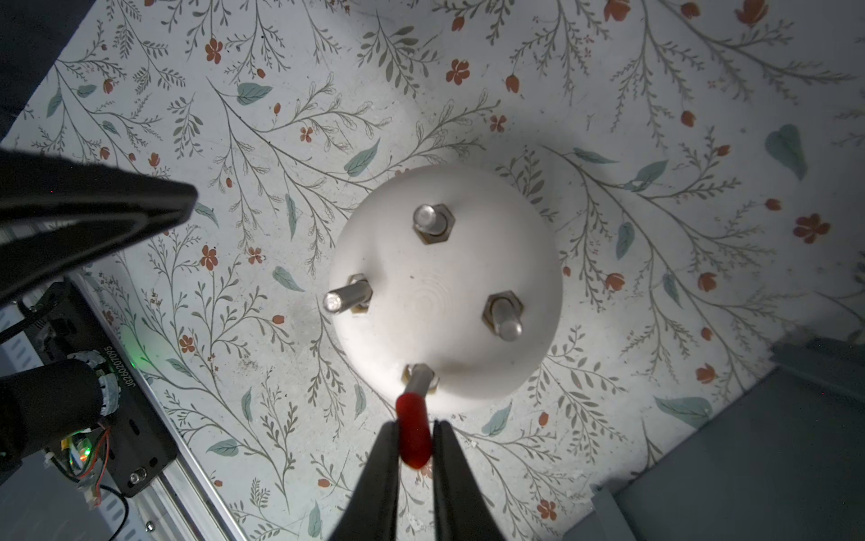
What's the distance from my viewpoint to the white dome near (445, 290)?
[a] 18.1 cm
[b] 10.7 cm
[b]
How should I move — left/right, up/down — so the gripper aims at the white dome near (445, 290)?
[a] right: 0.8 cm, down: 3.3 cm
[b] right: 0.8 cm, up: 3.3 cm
[b]
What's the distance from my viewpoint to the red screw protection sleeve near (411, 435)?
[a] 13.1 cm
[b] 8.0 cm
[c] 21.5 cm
[b]
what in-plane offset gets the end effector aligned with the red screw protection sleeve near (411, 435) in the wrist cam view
left: 0.3 cm, up: 1.4 cm
